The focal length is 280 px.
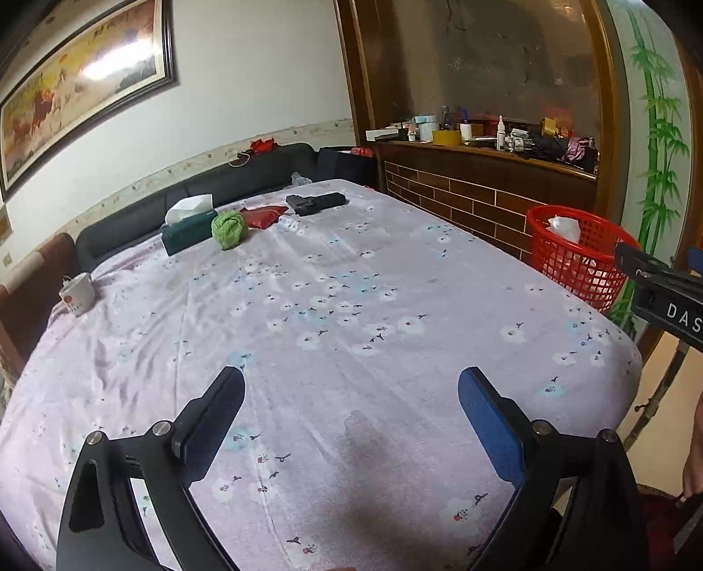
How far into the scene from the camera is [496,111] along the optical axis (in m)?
0.715

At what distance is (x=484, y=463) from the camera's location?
0.410 ft

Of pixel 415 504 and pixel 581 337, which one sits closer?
pixel 415 504

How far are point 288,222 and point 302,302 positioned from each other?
10.87 inches

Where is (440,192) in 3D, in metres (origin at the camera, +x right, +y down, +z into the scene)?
(0.324, -0.342, 0.932)

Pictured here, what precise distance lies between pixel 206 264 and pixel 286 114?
5.156ft

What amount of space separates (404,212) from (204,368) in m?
0.413

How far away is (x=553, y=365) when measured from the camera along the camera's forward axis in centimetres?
17.0

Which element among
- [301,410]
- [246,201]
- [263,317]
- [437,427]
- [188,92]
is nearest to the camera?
[437,427]

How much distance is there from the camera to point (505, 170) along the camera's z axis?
634 mm

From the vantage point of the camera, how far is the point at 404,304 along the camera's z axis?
27.1 cm

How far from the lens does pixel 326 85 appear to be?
59.84 inches

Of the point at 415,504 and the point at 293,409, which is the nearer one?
the point at 415,504

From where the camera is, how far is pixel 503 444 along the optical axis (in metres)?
0.066

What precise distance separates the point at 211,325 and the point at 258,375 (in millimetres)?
111

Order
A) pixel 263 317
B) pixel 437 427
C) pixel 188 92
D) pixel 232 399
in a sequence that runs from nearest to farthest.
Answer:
pixel 232 399 < pixel 437 427 < pixel 263 317 < pixel 188 92

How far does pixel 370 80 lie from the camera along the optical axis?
1.165m

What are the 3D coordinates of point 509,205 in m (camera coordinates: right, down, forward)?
(0.453, -0.234, 0.674)

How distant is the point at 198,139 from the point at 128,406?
178.5 cm

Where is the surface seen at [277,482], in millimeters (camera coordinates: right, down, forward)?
(-46, 121, 133)

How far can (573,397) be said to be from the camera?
0.140m

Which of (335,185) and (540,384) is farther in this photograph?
(335,185)

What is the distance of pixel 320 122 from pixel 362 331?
5.994 feet
